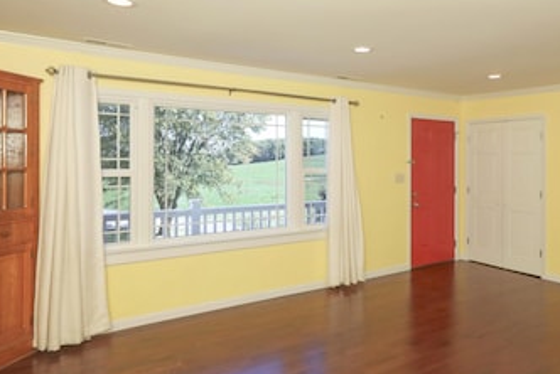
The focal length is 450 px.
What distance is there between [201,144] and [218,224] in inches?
32.8

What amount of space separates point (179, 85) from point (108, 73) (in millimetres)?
586

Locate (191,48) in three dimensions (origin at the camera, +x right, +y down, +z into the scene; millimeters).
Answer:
(-709, -1184, 3919)

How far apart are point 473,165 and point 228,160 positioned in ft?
11.8

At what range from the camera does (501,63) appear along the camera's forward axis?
3937 millimetres

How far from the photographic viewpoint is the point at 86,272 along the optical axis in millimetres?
4043

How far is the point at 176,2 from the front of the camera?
2.76m

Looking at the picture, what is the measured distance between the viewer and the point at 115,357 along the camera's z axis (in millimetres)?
3704

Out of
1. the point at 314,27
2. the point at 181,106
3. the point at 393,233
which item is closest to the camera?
the point at 314,27

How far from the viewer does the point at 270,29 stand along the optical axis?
3.22 m

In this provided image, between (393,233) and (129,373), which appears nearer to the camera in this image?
(129,373)

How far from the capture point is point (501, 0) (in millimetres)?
2363

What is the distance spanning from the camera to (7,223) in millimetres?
3606

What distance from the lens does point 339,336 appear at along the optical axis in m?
3.86

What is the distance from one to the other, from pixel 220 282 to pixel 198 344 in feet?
2.97

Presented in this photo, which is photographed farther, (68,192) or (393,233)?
(393,233)

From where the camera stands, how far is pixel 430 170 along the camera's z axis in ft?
20.1

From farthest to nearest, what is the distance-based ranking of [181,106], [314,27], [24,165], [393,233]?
1. [393,233]
2. [181,106]
3. [24,165]
4. [314,27]

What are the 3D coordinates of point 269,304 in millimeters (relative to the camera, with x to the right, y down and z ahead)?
(-65, 1192, 4820)

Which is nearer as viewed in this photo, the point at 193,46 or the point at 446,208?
the point at 193,46

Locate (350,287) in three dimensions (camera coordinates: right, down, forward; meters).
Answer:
(0.86, 1.16, 5.30)

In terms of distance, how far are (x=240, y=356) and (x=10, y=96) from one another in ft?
8.42

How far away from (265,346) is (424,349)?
49.5 inches
